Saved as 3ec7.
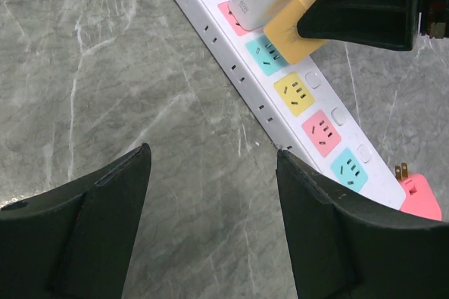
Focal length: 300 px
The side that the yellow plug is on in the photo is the right.
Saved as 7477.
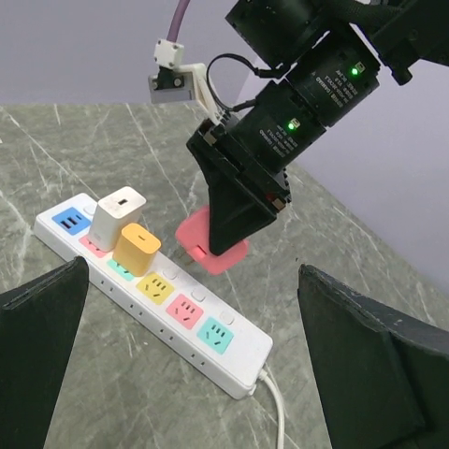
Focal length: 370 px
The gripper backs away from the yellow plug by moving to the right.
